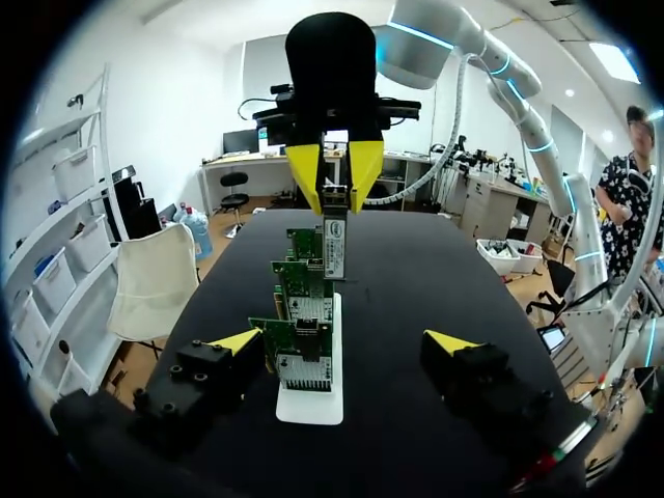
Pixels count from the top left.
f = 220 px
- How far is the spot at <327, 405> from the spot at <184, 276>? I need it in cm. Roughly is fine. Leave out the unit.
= 103
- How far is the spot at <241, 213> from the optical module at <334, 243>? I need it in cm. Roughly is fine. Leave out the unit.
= 286
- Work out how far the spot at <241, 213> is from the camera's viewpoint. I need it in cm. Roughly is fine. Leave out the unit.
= 262
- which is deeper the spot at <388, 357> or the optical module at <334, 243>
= spot at <388, 357>
